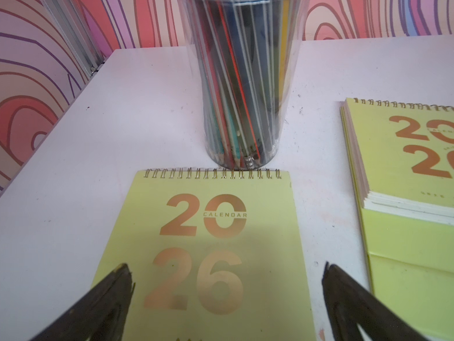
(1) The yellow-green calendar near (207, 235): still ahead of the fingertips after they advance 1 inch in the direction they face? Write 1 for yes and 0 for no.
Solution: 1
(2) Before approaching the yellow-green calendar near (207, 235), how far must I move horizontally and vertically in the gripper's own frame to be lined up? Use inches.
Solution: left by 0.5; down by 0.9
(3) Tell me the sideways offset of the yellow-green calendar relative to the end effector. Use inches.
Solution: left by 0.5
